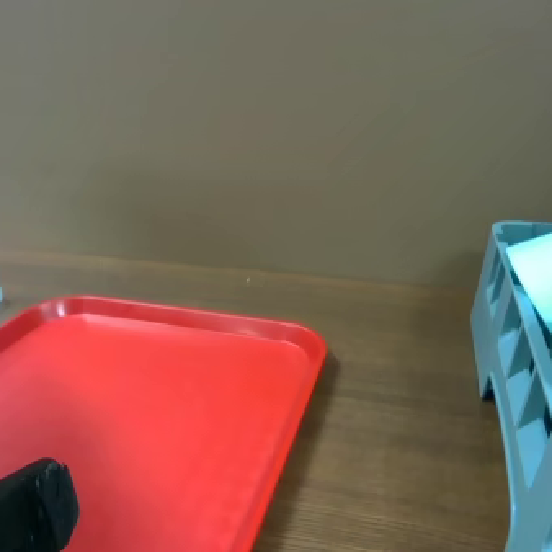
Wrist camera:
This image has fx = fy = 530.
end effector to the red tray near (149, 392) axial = 27.7 cm
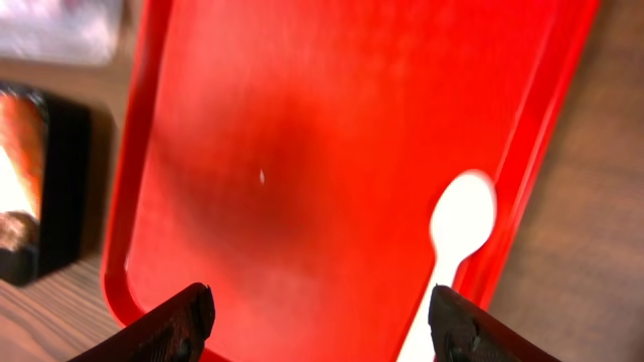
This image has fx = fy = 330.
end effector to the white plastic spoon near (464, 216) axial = 9.9 cm
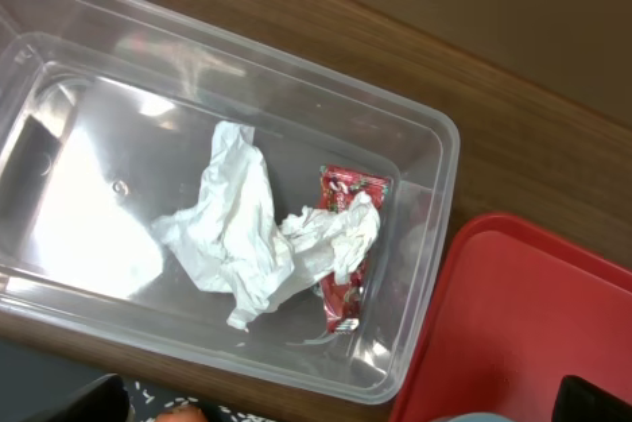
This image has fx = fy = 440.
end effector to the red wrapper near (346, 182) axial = 26.2 cm
